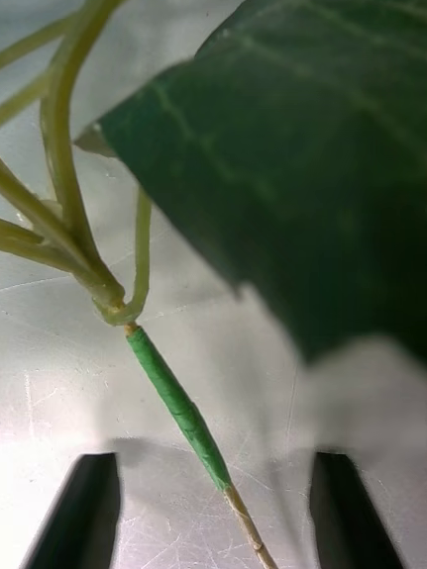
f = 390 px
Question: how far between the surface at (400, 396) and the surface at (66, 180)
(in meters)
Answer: Estimated: 0.094 m.

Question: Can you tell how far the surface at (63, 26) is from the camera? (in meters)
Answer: The surface at (63, 26) sits about 0.074 m away.

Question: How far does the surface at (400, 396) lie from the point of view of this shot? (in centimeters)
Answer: The surface at (400, 396) sits about 9.6 cm away.

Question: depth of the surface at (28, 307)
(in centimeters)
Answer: Maybe 9.6 cm.

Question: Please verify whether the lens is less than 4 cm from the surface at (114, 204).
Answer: no

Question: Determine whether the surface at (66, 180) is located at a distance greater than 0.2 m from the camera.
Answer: no

